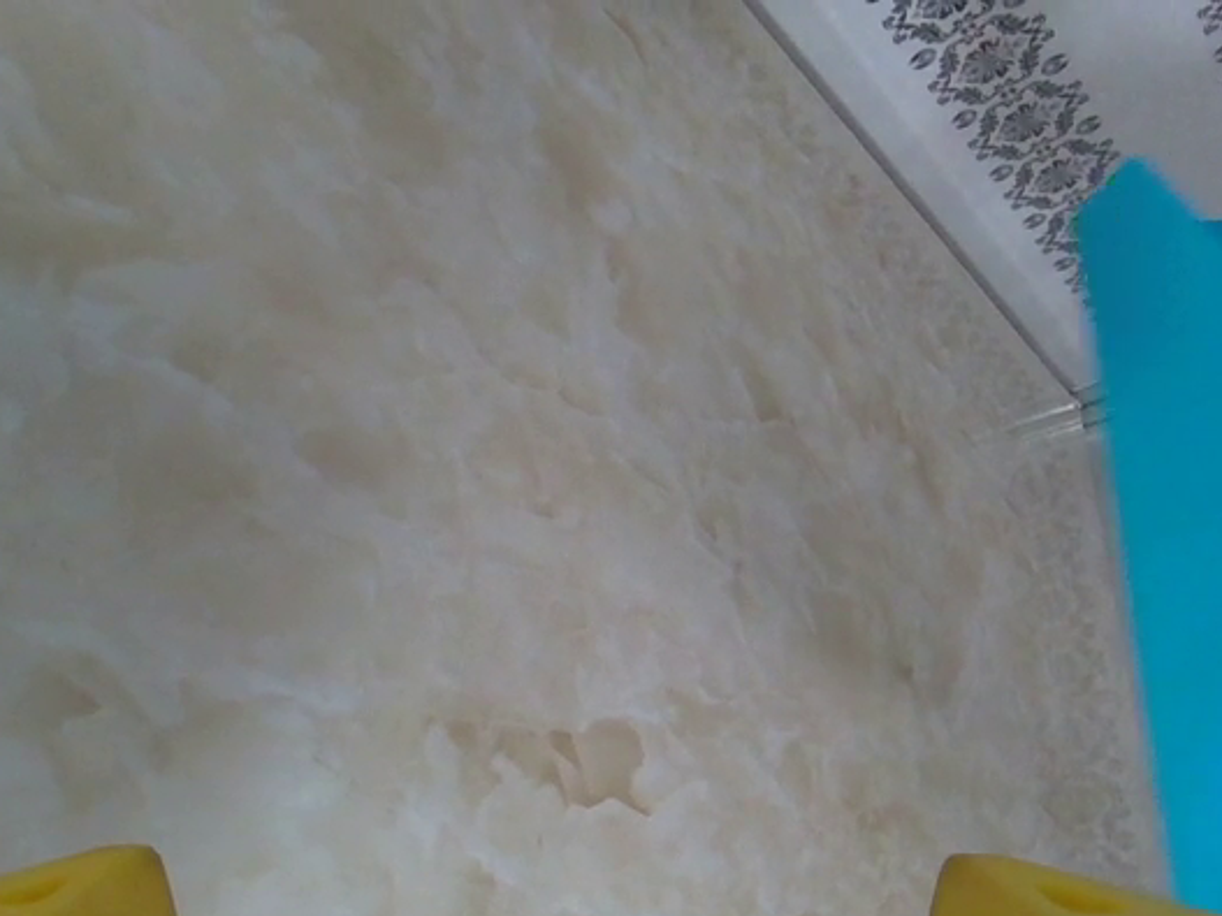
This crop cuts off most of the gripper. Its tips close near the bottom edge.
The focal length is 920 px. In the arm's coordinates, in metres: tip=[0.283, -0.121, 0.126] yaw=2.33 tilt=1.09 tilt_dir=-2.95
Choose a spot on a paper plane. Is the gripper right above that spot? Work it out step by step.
Paper plane: pixel (1209, 534)
Going straight down, the gripper lands at: (109, 910)
Gap right in the picture ≈ 0.123 m
Gap up in the picture ≈ 0.065 m
Picture right, in the arm's axes = (cos(yaw), sin(yaw)) = (cos(2.33), sin(2.33)) = (-0.688, 0.725)
Picture up, in the arm's axes = (-sin(yaw), cos(yaw)) = (-0.725, -0.688)
Move = gap right × picture right + gap up × picture up = 0.123 × (-0.688, 0.725) + 0.065 × (-0.725, -0.688) = (-0.132, 0.044) m
Goal = tip + move = (0.283, -0.121) + (-0.132, 0.044) = (0.151, -0.077) m
Distance to move = √((-0.132)² + 0.044²) = 0.139 m
Lined up (within 0.02 m)? 0.139 ≥ 0.02, so no
